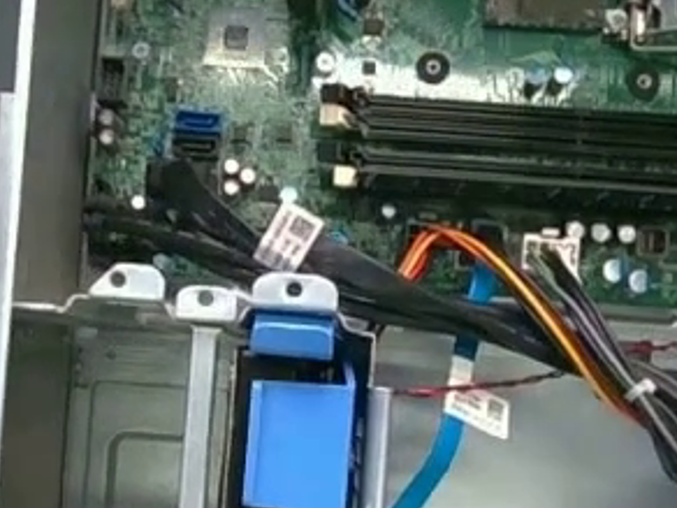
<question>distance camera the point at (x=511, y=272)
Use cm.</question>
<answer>28.6 centimeters</answer>
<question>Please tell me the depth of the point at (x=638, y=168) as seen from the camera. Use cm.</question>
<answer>33.2 centimeters</answer>
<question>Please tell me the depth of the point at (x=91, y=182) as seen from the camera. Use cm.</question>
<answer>32.4 centimeters</answer>
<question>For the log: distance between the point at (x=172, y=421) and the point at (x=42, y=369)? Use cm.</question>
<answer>6.0 centimeters</answer>
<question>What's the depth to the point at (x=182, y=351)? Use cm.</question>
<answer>33.7 centimeters</answer>
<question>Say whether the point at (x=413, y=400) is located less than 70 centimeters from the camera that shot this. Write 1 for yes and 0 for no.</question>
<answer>1</answer>
